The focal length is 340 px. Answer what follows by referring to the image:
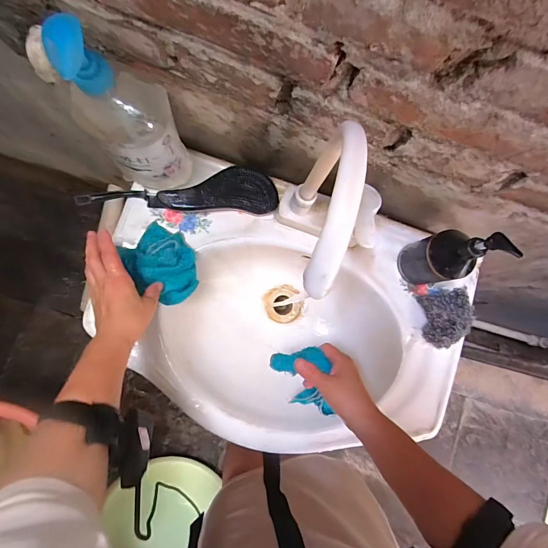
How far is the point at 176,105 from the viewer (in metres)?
0.447

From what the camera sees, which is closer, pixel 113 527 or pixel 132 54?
pixel 132 54

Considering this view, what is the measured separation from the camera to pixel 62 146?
2.547 ft

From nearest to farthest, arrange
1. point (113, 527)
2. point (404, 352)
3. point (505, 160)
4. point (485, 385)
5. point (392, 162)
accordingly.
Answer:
point (505, 160)
point (392, 162)
point (404, 352)
point (113, 527)
point (485, 385)

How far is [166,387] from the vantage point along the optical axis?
1.726 feet

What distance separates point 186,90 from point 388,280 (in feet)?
1.342

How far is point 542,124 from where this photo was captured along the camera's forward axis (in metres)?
0.289

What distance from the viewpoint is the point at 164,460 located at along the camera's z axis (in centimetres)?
100.7

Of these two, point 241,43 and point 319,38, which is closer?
point 319,38

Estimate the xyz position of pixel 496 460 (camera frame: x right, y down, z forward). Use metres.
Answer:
(0.869, 0.728, 1.340)

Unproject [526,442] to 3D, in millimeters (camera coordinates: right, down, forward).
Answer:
(995, 663, 1355)

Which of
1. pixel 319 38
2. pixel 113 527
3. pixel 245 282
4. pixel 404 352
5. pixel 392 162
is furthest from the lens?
pixel 113 527

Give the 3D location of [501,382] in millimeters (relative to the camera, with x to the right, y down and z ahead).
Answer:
(882, 422, 1334)

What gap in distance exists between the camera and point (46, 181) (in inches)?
48.26

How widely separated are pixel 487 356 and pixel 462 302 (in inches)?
14.91

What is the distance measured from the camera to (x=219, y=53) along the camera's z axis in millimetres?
334

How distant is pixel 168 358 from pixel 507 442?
1.453 meters

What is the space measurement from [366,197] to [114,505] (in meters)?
0.976

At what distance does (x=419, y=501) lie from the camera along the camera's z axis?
367 millimetres

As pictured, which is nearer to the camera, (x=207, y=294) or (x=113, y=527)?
(x=207, y=294)

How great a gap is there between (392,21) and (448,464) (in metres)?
1.515

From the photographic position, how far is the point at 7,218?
1238mm

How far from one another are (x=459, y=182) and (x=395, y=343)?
0.286 metres
